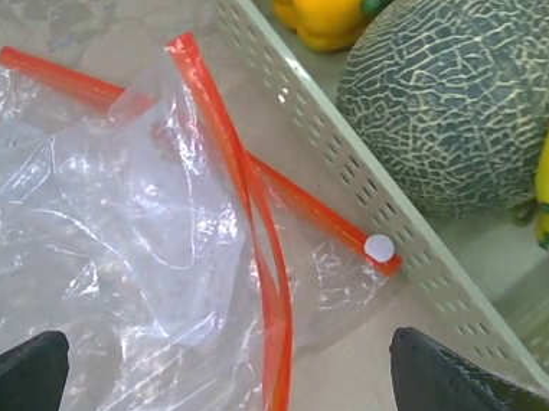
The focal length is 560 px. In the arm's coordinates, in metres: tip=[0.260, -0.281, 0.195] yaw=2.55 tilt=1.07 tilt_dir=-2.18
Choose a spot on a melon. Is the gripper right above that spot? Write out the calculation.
Melon: at (457, 77)
Spot straight below the gripper: (229, 365)
Offset right in the image ~ 0.092 m
Offset up in the image ~ 0.111 m
Image right, in the arm's axes = (cos(yaw), sin(yaw)) = (cos(2.55), sin(2.55)) = (-0.830, 0.558)
Image up, in the arm's axes = (-sin(yaw), cos(yaw)) = (-0.558, -0.830)
Move = offset right * image right + offset up * image up = 0.092 * (-0.830, 0.558) + 0.111 * (-0.558, -0.830) = (-0.138, -0.041) m
Goal = tip + move = (0.260, -0.281) + (-0.138, -0.041) = (0.122, -0.322) m
Length of the move = sqrt((-0.138)**2 + (-0.041)**2) = 0.144 m
Lined up (within 0.02 m)? 0.144 >= 0.02, so no
